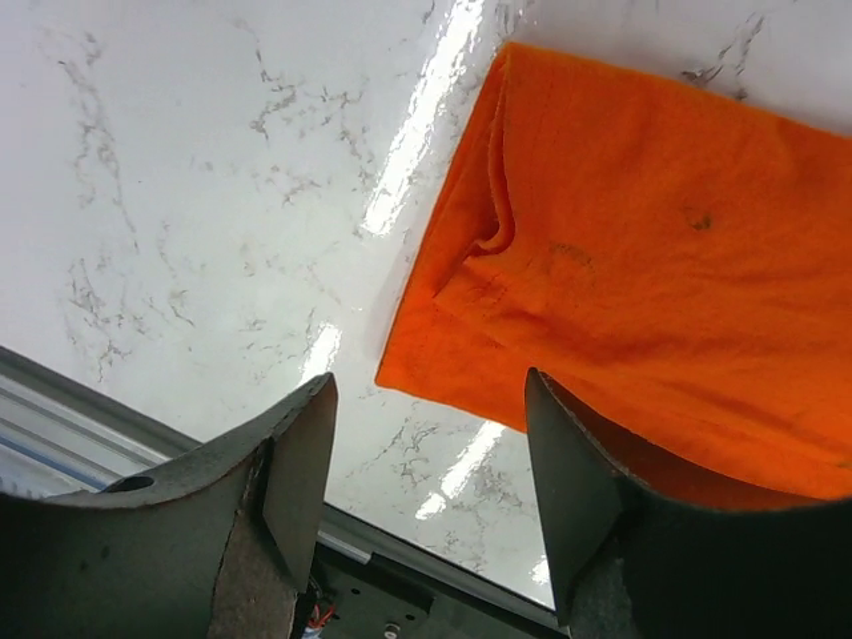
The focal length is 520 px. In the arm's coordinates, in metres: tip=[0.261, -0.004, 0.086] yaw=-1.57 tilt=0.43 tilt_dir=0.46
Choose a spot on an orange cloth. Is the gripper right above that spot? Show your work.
Orange cloth: pixel (637, 238)
Spot straight below the gripper: (463, 287)
Gap right in the picture ≈ 0.062 m
Gap up in the picture ≈ 0.024 m
Picture right, in the arm's axes = (cos(yaw), sin(yaw)) = (cos(-1.57), sin(-1.57)) = (0.001, -1.000)
Picture up, in the arm's axes = (-sin(yaw), cos(yaw)) = (1.000, 0.001)
Move = gap right * picture right + gap up * picture up = 0.062 * (0.001, -1.000) + 0.024 * (1.000, 0.001) = (0.024, -0.062) m
Goal = tip + move = (0.261, -0.004) + (0.024, -0.062) = (0.285, -0.066) m
Distance to move = sqrt(0.024^2 + (-0.062)^2) = 0.066 m
Lined up (within 0.02 m)? 0.066 >= 0.02, so no
